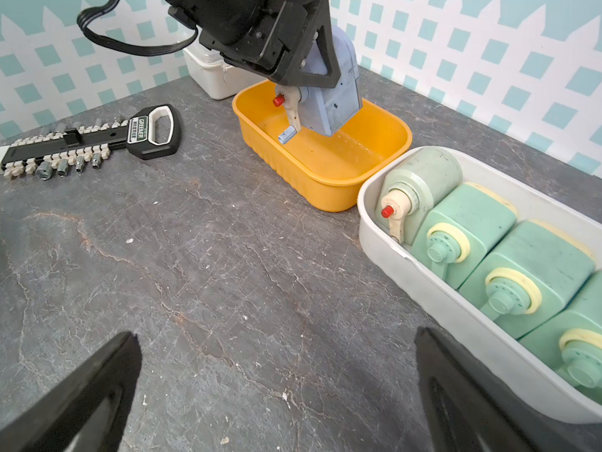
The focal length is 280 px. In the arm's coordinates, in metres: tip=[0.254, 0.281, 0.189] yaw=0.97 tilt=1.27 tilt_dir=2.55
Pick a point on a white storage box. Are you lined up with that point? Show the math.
White storage box: pixel (527, 385)
Where the gripper would land if lowered straight down: (281, 439)
Error right in the picture ~ 0.189 m
Error up in the picture ~ 0.027 m
Picture right, in the arm's axes = (cos(yaw), sin(yaw)) = (cos(0.97), sin(0.97)) = (0.565, 0.825)
Picture up, in the arm's axes = (-sin(yaw), cos(yaw)) = (-0.825, 0.565)
Move = error right * picture right + error up * picture up = 0.189 * (0.565, 0.825) + 0.027 * (-0.825, 0.565) = (0.085, 0.171) m
Target = tip + move = (0.254, 0.281) + (0.085, 0.171) = (0.339, 0.452) m
Distance to move = sqrt(0.085**2 + 0.171**2) = 0.191 m
Lined up (within 0.02 m)? 0.191 >= 0.02, so no
